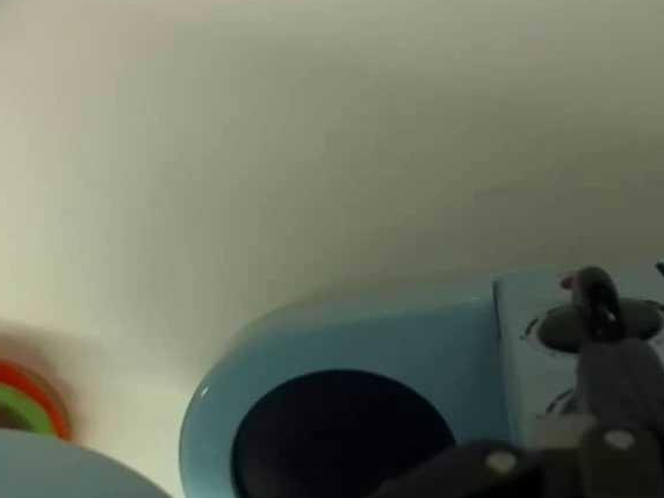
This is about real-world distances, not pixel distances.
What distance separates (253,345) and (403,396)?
0.06 meters

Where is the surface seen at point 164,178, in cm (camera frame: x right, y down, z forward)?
(-6.2, -2.6, 33.9)

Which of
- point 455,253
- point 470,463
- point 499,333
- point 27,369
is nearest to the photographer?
point 470,463

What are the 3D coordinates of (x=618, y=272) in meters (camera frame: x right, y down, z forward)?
(0.098, 0.008, 0.281)

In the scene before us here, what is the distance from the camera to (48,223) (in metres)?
0.35

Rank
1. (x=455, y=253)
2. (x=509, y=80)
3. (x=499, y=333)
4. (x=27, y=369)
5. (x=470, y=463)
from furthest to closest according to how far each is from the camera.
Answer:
(x=27, y=369) → (x=455, y=253) → (x=509, y=80) → (x=499, y=333) → (x=470, y=463)

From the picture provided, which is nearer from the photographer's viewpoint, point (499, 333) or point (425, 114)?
point (499, 333)

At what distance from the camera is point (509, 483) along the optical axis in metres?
0.11

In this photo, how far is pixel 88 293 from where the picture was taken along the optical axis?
0.36 m

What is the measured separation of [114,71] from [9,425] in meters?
0.14

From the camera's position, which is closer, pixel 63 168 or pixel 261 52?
pixel 261 52

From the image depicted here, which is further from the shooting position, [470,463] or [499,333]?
[499,333]

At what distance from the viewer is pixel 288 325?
1.065ft

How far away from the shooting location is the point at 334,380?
0.32 m

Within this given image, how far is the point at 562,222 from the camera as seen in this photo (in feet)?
1.06

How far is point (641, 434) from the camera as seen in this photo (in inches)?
4.81

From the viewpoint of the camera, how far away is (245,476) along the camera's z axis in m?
0.33

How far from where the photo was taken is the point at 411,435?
0.31 m

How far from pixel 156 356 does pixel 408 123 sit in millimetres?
141

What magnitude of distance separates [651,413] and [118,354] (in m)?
0.27

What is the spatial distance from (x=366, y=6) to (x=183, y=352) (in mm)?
156

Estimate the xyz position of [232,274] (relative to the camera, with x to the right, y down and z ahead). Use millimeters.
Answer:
(-38, 10, 347)

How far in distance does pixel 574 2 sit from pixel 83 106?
183 mm
